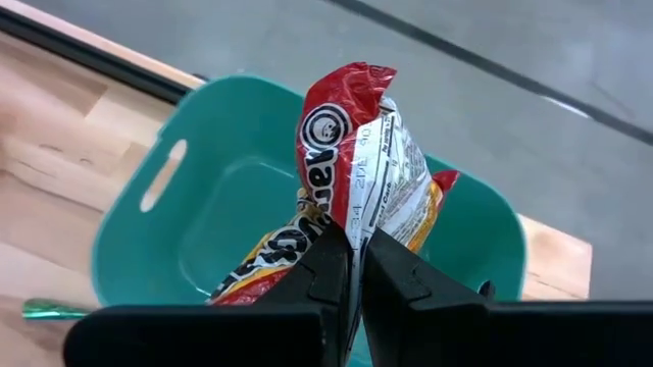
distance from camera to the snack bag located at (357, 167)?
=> 0.090 m
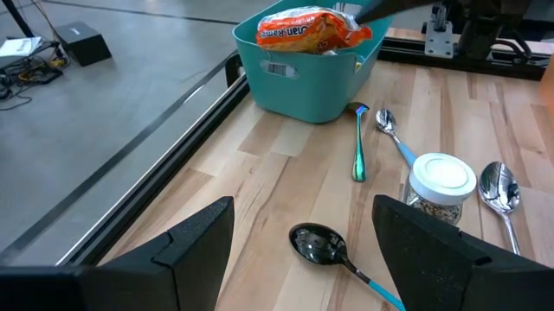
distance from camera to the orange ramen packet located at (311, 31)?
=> 0.307 m
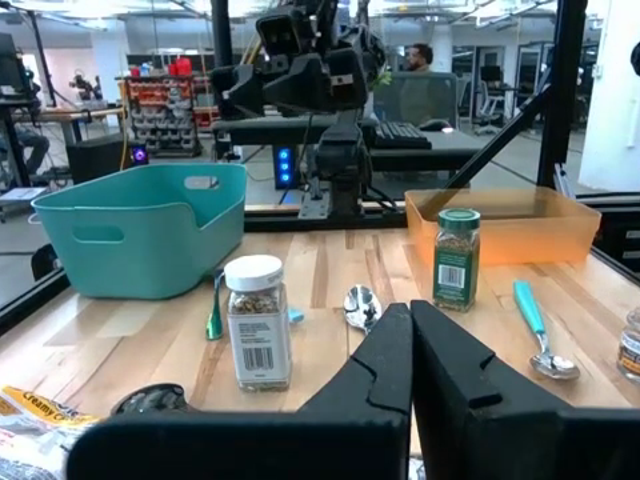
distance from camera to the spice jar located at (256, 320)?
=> 0.343 m
